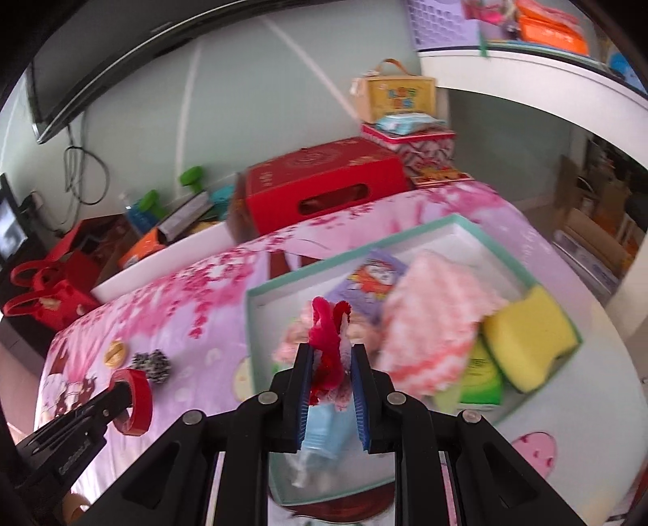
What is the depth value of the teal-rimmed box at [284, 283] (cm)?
29.1 centimeters.
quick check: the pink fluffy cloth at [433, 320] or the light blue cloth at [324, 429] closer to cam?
The light blue cloth.
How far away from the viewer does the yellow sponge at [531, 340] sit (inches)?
5.5 inches.
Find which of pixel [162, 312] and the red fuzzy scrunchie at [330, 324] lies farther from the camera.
Pixel [162, 312].
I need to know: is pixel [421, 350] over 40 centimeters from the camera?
No.
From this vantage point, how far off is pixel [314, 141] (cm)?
62.7 centimeters.
